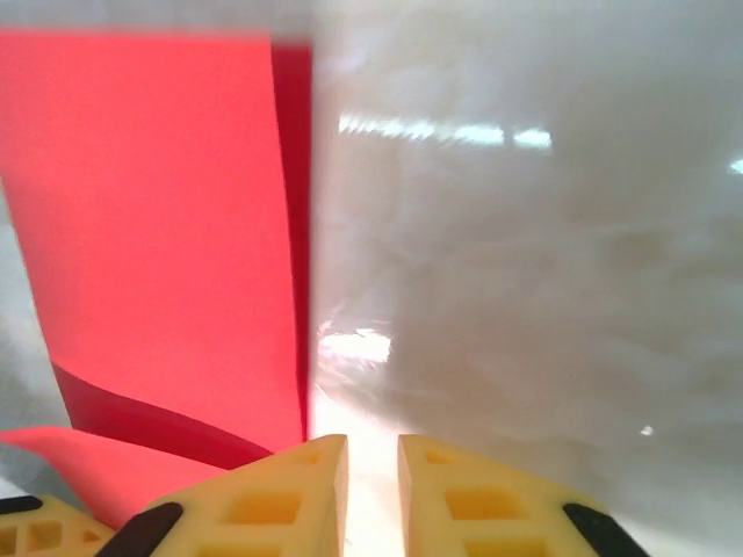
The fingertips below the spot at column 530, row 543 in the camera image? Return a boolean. false
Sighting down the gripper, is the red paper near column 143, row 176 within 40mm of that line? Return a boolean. false
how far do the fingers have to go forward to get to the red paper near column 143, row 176 roughly 3.7cm
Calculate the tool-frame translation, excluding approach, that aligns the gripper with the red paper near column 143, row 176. 5.4cm to the left; 4.9cm up
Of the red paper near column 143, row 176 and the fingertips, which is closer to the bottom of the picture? the fingertips
